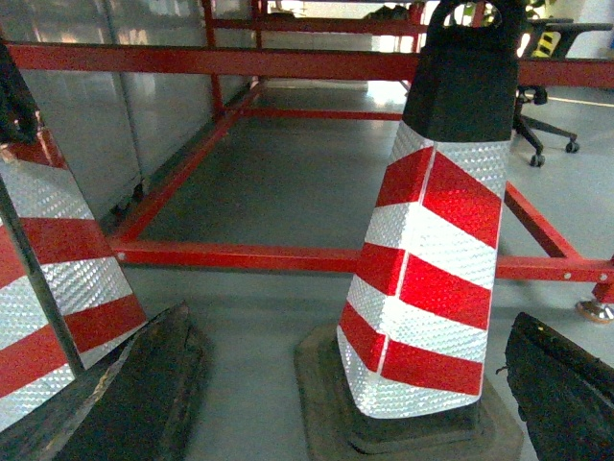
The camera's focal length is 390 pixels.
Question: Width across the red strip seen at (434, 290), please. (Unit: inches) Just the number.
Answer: 2.3

